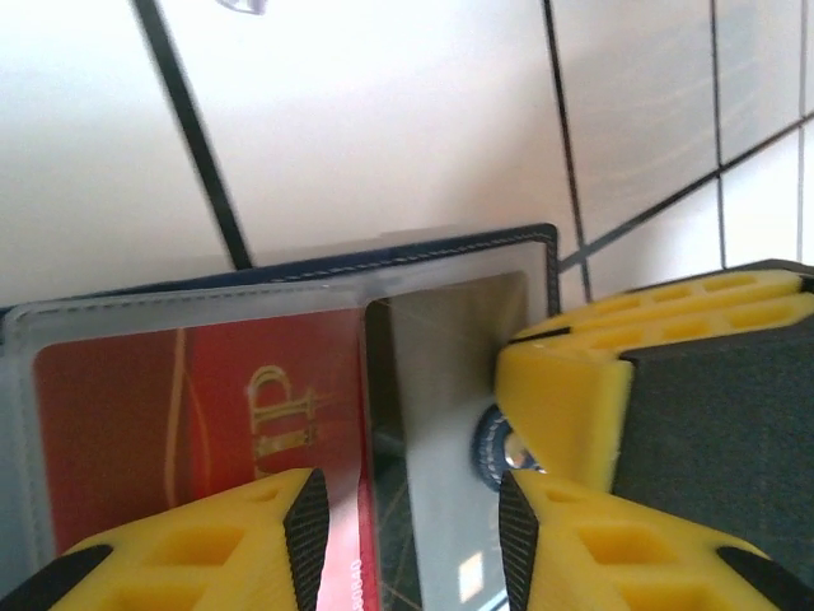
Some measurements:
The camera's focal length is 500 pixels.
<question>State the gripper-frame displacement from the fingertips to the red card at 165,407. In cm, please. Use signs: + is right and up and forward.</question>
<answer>-3.8, +2.5, -0.7</answer>
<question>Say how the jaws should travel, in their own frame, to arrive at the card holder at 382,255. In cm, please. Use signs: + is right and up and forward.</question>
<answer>-0.6, +3.4, +3.3</answer>
